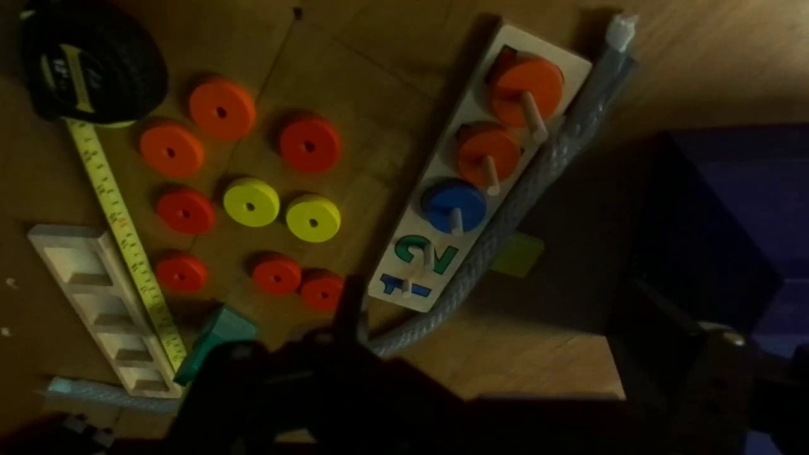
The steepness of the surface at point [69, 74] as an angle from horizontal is 5 deg.
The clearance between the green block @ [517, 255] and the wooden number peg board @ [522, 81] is 2 centimeters.
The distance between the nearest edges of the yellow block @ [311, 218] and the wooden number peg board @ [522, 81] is 4 centimeters.
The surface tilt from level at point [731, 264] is 88 deg.
